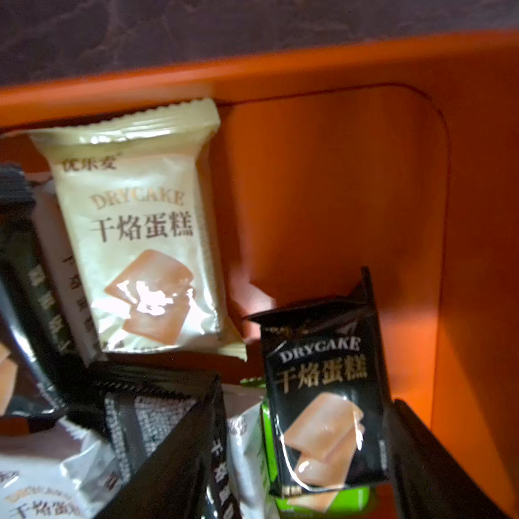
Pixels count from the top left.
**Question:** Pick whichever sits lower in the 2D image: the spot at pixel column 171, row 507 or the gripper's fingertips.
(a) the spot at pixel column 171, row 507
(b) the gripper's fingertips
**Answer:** a

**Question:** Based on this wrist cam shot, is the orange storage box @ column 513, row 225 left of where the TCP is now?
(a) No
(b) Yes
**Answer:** a

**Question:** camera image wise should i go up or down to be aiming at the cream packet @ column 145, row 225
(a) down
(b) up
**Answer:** b

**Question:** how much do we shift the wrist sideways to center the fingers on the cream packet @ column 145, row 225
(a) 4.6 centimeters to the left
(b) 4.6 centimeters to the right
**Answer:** a

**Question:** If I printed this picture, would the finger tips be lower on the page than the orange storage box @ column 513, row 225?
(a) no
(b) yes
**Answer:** b

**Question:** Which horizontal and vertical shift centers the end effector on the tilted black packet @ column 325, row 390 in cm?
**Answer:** 1.0 centimeters to the right / 0.6 centimeters up

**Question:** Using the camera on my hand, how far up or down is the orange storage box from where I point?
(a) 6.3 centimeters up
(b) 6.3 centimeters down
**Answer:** a

